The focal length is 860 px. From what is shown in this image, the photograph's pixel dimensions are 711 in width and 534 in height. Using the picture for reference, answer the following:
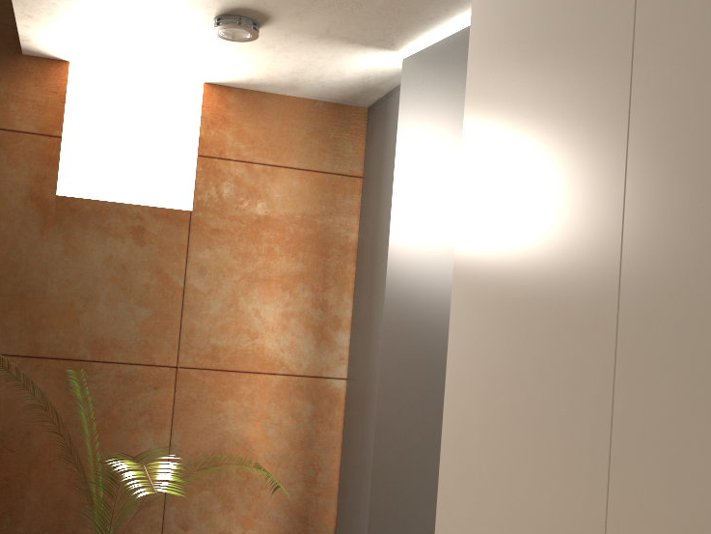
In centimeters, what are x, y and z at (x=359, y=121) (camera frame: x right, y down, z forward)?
(2, -70, 416)

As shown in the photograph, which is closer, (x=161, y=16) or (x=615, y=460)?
(x=615, y=460)

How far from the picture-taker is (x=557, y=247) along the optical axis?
1990 mm

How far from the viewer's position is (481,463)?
2.22 meters

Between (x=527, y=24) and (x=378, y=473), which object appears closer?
(x=527, y=24)

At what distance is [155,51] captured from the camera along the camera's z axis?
3548 mm

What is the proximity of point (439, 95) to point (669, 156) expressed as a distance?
1.54 m

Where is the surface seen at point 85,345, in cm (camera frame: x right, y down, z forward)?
(-119, 34, 369)

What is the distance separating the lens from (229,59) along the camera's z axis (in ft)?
11.8

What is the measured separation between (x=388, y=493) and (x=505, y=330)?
117cm

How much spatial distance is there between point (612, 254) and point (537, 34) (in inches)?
27.0

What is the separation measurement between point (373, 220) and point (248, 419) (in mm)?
1079

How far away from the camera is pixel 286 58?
353 centimetres

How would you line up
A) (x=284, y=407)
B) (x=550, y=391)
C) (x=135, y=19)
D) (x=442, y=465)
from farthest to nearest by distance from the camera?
(x=284, y=407) > (x=135, y=19) > (x=442, y=465) > (x=550, y=391)

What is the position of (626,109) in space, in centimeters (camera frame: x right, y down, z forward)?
(55, -32, 179)

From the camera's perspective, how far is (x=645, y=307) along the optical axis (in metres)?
1.67

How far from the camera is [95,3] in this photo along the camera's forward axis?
3060 millimetres

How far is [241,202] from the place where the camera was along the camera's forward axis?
3957mm

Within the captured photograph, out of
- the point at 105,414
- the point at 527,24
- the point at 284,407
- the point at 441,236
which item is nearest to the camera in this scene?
the point at 527,24

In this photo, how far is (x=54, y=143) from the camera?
3710 mm

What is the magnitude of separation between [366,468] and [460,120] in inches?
62.0

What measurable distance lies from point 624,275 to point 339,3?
1.61 m

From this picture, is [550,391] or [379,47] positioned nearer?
[550,391]
